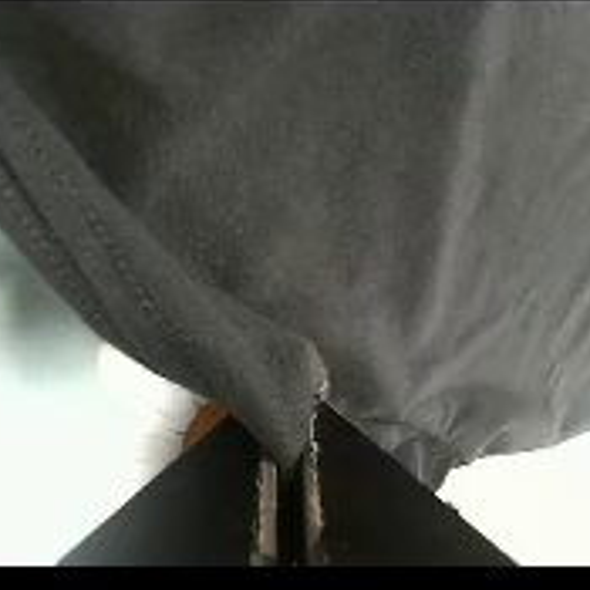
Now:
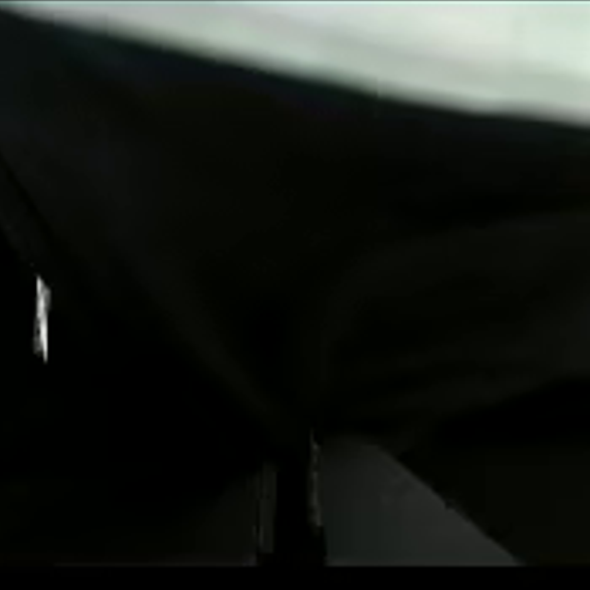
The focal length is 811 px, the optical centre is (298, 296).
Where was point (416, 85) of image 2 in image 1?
out of view
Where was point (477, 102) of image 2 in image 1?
out of view
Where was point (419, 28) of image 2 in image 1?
out of view
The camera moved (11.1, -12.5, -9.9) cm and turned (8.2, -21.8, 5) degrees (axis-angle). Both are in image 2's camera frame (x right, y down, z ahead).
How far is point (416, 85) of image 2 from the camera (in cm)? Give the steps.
Same point in image 1: out of view, so can't triangulate
Depth ≈ 29.8 cm
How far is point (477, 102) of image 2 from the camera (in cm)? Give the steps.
Same point in image 1: out of view, so can't triangulate
Depth ≈ 31.1 cm
